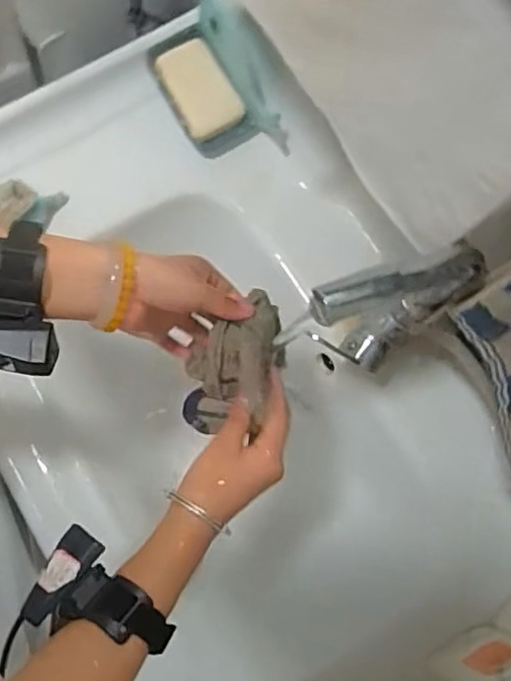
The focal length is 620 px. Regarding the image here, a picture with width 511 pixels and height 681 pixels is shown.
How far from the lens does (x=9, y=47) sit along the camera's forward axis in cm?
117.0

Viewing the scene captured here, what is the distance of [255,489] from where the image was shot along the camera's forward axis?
1.479ft

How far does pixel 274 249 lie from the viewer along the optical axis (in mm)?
686

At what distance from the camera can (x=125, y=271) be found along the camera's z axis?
421 millimetres

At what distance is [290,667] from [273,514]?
15.6cm

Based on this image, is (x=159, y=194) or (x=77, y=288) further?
(x=159, y=194)

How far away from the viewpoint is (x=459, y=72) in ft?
1.26

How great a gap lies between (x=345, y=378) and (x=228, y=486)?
0.874 feet

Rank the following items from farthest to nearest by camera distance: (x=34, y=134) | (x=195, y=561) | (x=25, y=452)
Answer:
(x=34, y=134) → (x=25, y=452) → (x=195, y=561)

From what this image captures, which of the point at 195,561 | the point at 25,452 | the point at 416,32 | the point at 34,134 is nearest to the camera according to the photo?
the point at 416,32

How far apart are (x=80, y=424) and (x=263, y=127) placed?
0.37m

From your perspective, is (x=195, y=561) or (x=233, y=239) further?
(x=233, y=239)

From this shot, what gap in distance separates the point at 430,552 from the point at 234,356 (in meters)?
0.32

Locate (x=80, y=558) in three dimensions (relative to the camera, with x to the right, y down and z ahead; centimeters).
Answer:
(-12.4, 15.4, 41.1)

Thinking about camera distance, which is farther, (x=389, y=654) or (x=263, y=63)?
(x=263, y=63)

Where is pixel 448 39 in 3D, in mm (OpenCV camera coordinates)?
(103, -167, 379)

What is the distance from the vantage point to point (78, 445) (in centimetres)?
61.4

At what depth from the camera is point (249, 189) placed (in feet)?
2.25

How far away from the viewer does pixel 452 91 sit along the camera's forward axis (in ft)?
1.31

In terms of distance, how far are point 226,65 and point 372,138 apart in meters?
0.26

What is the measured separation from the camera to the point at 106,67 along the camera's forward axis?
0.67 meters

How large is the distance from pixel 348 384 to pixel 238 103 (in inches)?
12.60

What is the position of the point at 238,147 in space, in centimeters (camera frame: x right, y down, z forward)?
(-2.4, -20.5, 68.3)
